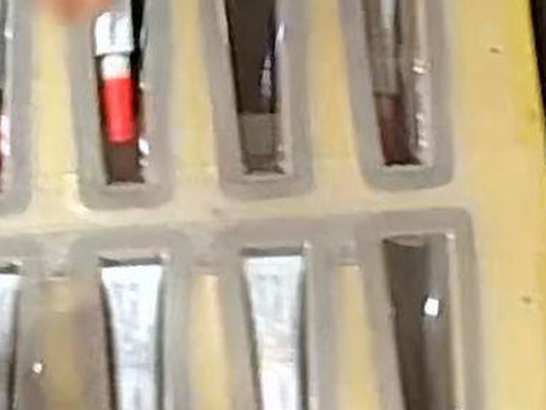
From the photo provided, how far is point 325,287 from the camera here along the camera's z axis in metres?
0.382

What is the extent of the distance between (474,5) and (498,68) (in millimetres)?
25

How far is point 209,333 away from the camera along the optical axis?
1.245ft

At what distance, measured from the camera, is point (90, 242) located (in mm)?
377

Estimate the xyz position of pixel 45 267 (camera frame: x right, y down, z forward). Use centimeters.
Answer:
(-7.8, 2.1, 37.5)

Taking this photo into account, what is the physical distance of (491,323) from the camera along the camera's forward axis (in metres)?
0.382

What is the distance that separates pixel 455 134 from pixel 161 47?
0.110m

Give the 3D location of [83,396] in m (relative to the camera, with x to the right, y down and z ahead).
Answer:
(-0.064, 0.064, 0.373)

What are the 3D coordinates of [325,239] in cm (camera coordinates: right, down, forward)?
(1.8, 1.2, 38.2)

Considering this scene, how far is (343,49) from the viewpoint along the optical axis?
39.3cm

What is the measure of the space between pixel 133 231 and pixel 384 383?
0.100 metres

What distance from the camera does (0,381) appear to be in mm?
375

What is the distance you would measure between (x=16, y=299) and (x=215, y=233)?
7.2cm

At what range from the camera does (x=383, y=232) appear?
382 millimetres

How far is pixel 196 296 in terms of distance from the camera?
1.248 ft

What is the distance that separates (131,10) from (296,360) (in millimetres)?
135

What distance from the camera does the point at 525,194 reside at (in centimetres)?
38.8

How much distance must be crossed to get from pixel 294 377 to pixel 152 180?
0.083m
